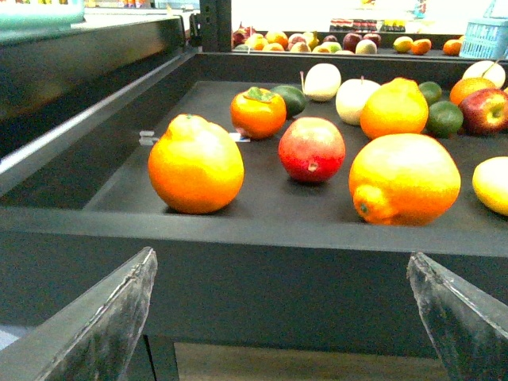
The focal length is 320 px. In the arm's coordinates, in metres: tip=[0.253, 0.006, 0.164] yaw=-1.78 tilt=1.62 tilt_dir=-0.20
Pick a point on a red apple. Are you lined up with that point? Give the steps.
Red apple: at (311, 144)
Going straight down, the gripper lands at: (272, 355)
Offset right in the image ~ 0.054 m
Offset up in the image ~ 0.243 m
Image right, in the arm's axes = (cos(yaw), sin(yaw)) = (cos(-1.78), sin(-1.78)) = (-0.208, -0.978)
Image up, in the arm's axes = (-sin(yaw), cos(yaw)) = (0.978, -0.208)
Move = offset right * image right + offset up * image up = 0.054 * (-0.208, -0.978) + 0.243 * (0.978, -0.208) = (0.226, -0.103) m
Target = tip + move = (0.253, 0.006) + (0.226, -0.103) = (0.479, -0.097) m
Length of the move = sqrt(0.226**2 + (-0.103)**2) = 0.248 m
Lined up (within 0.02 m)? 0.248 >= 0.02, so no
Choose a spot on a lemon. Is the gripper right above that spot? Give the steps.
Lemon: at (490, 172)
Going straight down, the gripper lands at: (272, 355)
Offset right in the image ~ 0.225 m
Offset up in the image ~ 0.202 m
Image right, in the arm's axes = (cos(yaw), sin(yaw)) = (cos(-1.78), sin(-1.78)) = (-0.208, -0.978)
Image up, in the arm's axes = (-sin(yaw), cos(yaw)) = (0.978, -0.208)
Move = offset right * image right + offset up * image up = 0.225 * (-0.208, -0.978) + 0.202 * (0.978, -0.208) = (0.151, -0.262) m
Target = tip + move = (0.253, 0.006) + (0.151, -0.262) = (0.404, -0.256) m
Length of the move = sqrt(0.151**2 + (-0.262)**2) = 0.302 m
Lined up (within 0.02 m)? 0.302 >= 0.02, so no
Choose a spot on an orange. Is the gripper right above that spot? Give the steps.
Orange: at (405, 176)
Going straight down, the gripper lands at: (272, 355)
Offset right in the image ~ 0.113 m
Offset up in the image ~ 0.149 m
Image right, in the arm's axes = (cos(yaw), sin(yaw)) = (cos(-1.78), sin(-1.78)) = (-0.208, -0.978)
Image up, in the arm's axes = (-sin(yaw), cos(yaw)) = (0.978, -0.208)
Move = offset right * image right + offset up * image up = 0.113 * (-0.208, -0.978) + 0.149 * (0.978, -0.208) = (0.122, -0.142) m
Target = tip + move = (0.253, 0.006) + (0.122, -0.142) = (0.375, -0.136) m
Length of the move = sqrt(0.122**2 + (-0.142)**2) = 0.187 m
Lined up (within 0.02 m)? 0.187 >= 0.02, so no
